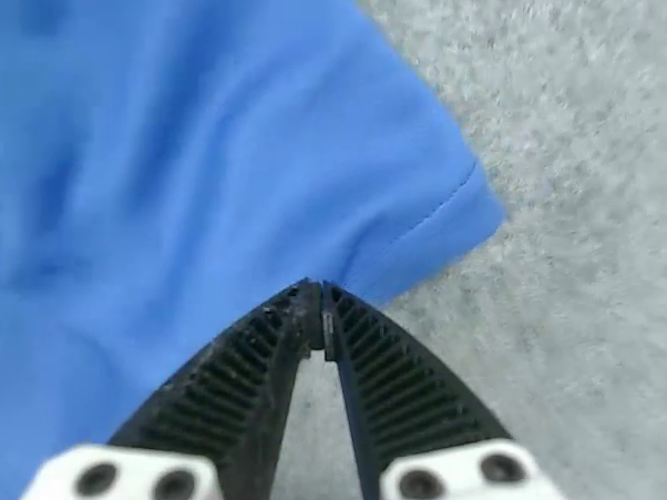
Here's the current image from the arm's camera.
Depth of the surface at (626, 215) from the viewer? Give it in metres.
Roughly 0.22 metres.
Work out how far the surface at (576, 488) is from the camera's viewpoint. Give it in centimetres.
Somewhere near 26 centimetres.
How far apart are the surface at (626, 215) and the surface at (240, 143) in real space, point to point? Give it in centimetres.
Around 17 centimetres, point to point.
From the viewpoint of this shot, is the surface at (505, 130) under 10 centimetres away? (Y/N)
N
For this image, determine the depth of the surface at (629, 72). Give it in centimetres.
Close to 21 centimetres.
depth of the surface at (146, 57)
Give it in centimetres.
The camera is 17 centimetres from the surface at (146, 57).
